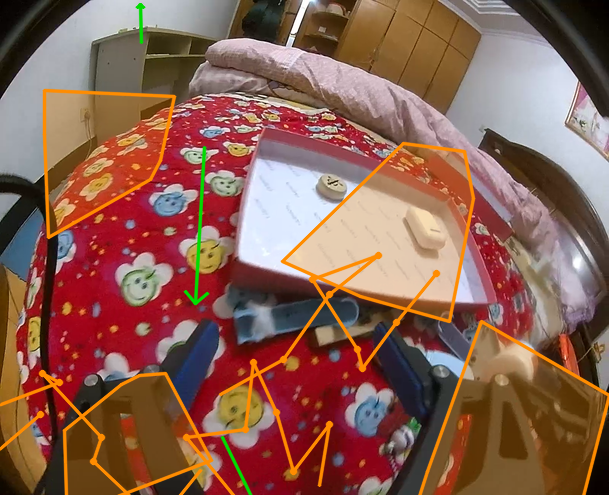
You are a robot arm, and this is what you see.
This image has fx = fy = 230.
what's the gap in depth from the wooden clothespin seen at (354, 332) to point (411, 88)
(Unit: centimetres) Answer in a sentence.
From the viewpoint, point (411, 88) is farther than the wooden clothespin seen at (354, 332) by approximately 188.5cm.
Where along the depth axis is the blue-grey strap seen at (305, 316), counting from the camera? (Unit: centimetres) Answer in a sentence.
The blue-grey strap seen at (305, 316) has a depth from the camera of 14.3cm.
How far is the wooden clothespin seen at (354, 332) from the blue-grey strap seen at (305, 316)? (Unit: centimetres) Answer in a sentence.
The 3D distance between the wooden clothespin seen at (354, 332) and the blue-grey strap seen at (305, 316) comes to 3.6cm.
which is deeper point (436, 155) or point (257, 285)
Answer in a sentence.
Of point (436, 155) and point (257, 285), the one with the larger depth is point (436, 155).
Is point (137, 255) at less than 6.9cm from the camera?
nope
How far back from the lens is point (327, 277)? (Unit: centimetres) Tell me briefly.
From the viewpoint of this photo, point (327, 277) is 17.4cm away.
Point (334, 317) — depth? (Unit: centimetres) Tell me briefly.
The camera is separated from point (334, 317) by 14.3cm.
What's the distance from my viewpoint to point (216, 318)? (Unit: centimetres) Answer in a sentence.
From where the picture was taken, point (216, 318) is about 13.6cm away.
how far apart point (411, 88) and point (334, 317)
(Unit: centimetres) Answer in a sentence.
The actual distance between point (411, 88) and point (334, 317) is close to 321.3cm.
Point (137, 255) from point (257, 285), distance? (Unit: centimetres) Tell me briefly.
Going straight from point (137, 255) to point (257, 285) covers 8.9cm.
